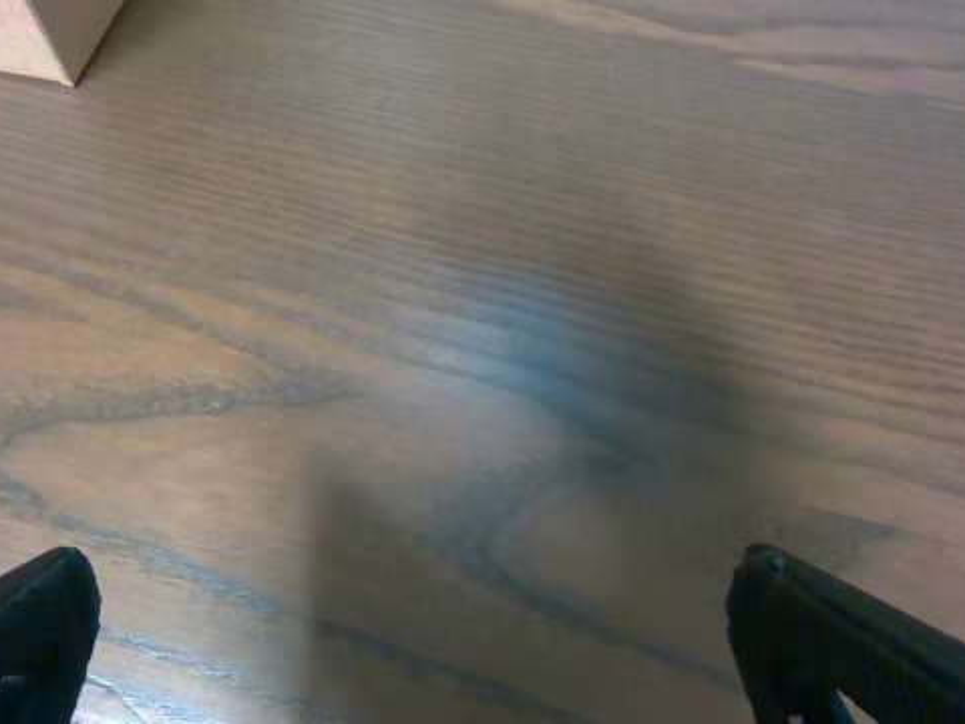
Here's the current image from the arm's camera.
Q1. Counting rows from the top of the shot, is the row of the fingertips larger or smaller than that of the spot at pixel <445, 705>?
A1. smaller

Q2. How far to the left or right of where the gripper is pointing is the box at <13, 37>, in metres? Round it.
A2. left by 0.14m

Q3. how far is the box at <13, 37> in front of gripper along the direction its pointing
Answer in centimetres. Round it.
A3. 17cm

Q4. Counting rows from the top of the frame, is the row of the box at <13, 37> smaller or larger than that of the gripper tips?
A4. smaller

